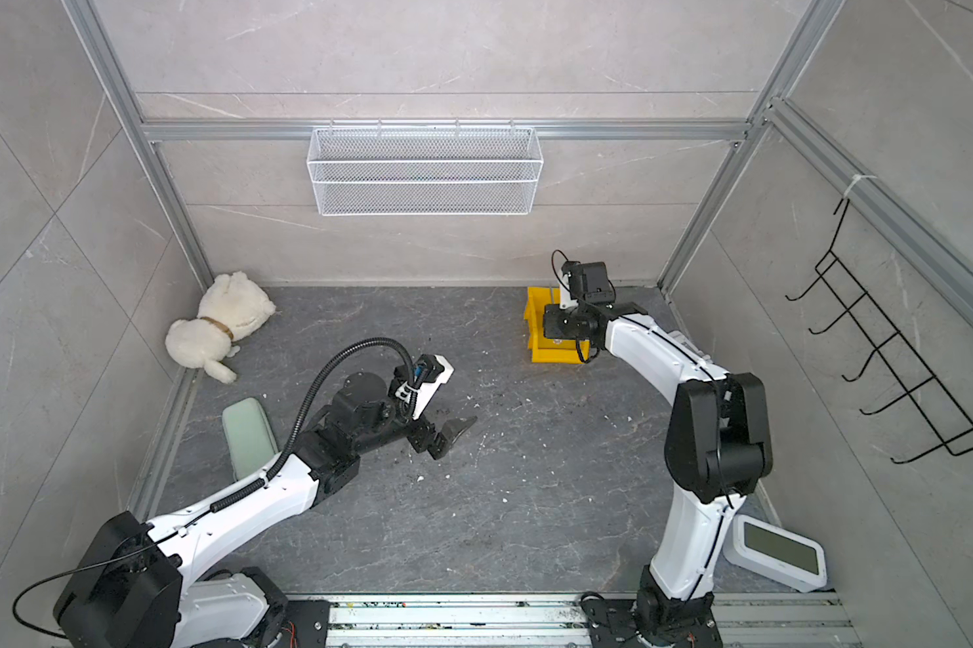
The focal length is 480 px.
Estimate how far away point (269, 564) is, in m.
0.812
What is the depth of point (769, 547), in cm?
78.9
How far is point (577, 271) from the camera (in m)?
0.799
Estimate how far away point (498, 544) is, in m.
0.833
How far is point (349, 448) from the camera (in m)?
0.612
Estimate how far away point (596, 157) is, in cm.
100.1
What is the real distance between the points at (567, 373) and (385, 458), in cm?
44.6
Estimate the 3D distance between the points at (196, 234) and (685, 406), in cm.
108.0
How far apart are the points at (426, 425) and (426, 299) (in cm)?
58.2
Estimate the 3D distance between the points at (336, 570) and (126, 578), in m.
0.409
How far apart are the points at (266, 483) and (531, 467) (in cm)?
56.4
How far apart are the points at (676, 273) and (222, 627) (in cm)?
121.3
